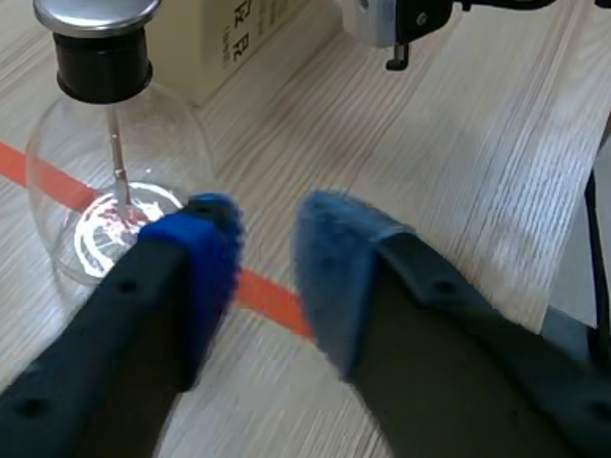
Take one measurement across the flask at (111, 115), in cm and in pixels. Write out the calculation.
True size ≈ 7.2 cm
Opposite edges: (29, 141), (176, 96)
Size in pixels = sqrt((176 - 29)^2 + (141 - 96)^2) = 154 px
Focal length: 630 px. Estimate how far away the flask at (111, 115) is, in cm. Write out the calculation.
Distance = focal length * true size / size in pixels = 630 * 7.2 / 154 = 29.5 cm
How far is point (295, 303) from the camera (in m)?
0.325
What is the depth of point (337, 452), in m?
0.278
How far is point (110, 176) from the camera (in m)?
0.282
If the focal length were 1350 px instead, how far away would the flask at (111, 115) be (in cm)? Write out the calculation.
Distance = focal length * true size / size in pixels = 1350 * 7.2 / 154 = 63.1 cm
